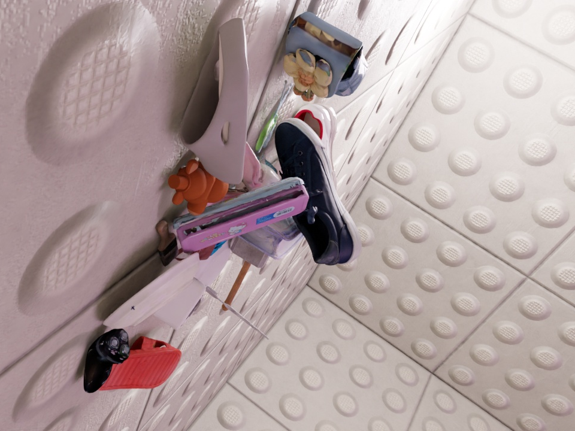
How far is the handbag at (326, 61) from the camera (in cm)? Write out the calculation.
Edges: (308, 11), (308, 101)
Real span parallel to the image plane ~ 14.0 cm
Span in the image = 101 - 11 = 90 px
Focal length ~ 550 px
Depth = focal length * real span / span in the image = 550 * 14.0 / 90 = 85.6 cm
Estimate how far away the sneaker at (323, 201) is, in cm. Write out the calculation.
Edges: (287, 119), (341, 264)
Real span parallel to the image plane ~ 27.6 cm
Span in the image = sqrt((341 - 287)**2 + (264 - 119)**2) = 155 px
Depth = focal length * real span / span in the image = 550 * 27.6 / 155 = 97.9 cm
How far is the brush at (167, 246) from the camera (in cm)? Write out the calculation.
Edges: (161, 220), (170, 263)
Real span parallel to the image plane ~ 7.1 cm
Span in the image = sqrt((170 - 161)**2 + (263 - 220)**2) = 44 px
Depth = focal length * real span / span in the image = 550 * 7.1 / 44 = 88.8 cm
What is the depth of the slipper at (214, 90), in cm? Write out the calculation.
Edges: (237, 17), (224, 182)
Real span parallel to the image plane ~ 19.8 cm
Span in the image = sqrt((237 - 224)**2 + (182 - 17)**2) = 166 px
Depth = focal length * real span / span in the image = 550 * 19.8 / 166 = 65.6 cm
